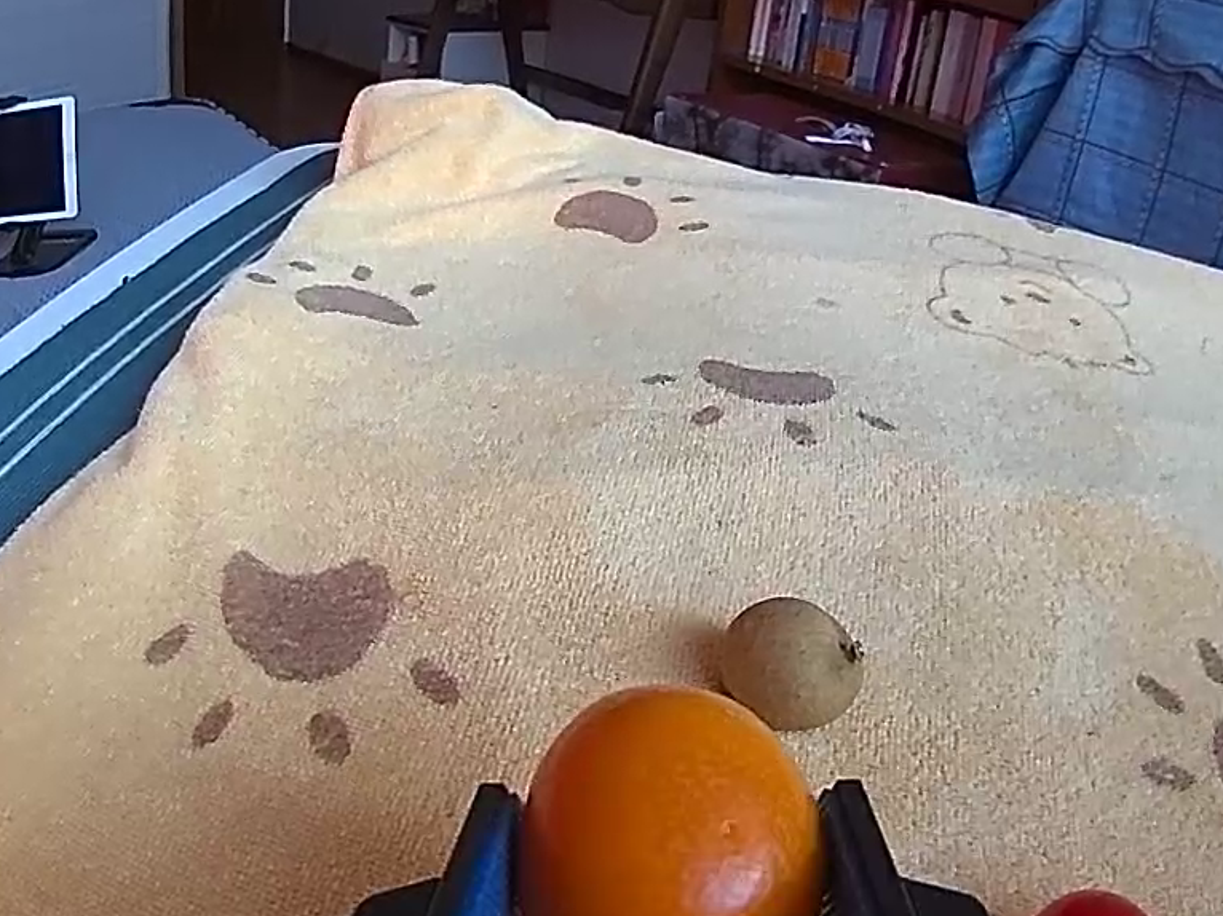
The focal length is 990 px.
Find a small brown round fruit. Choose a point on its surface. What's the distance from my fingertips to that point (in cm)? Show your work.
Where the fingertips would meet: at (667, 813), depth ≈ 13.1 cm
Small brown round fruit: at (789, 661), depth ≈ 18.9 cm
Forward = object depth - fingertip depth = 18.9 - 13.1 = 5.8 cm
Right of the fingertips ≈ 2.3 cm
Down from the fingertips ≈ -1.5 cm
Straight-line distance = √(forward² + right² + down²) = √(5.8² + 2.3² + (-1.5)²) = 6.4 cm
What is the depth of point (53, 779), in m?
0.156
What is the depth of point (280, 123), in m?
3.166
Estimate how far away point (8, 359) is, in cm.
29.3
